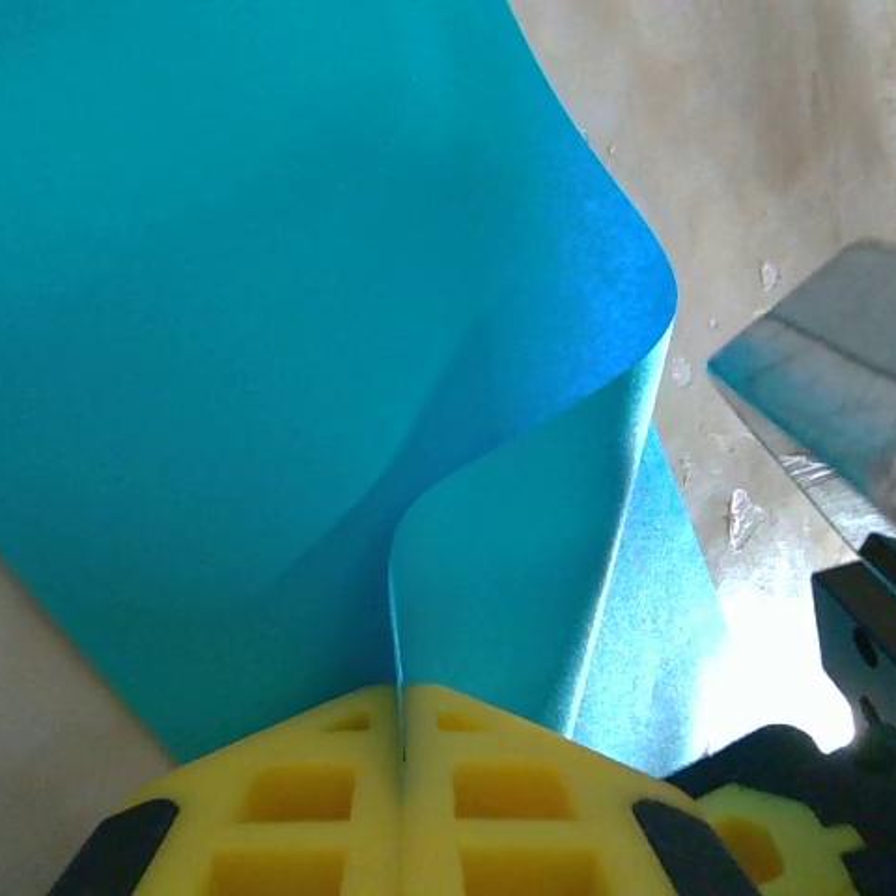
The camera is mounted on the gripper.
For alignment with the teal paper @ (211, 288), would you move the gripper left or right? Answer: Left
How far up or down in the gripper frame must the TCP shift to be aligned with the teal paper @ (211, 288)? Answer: Up 5.4 centimetres
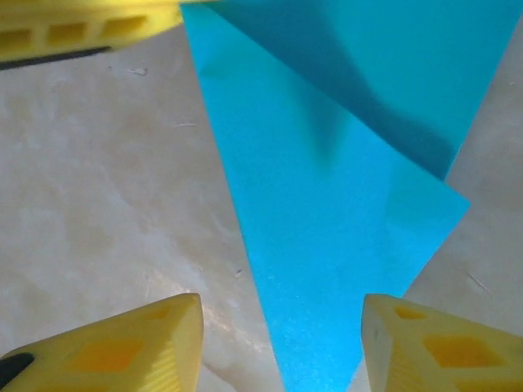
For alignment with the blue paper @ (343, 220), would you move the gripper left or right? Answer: Right
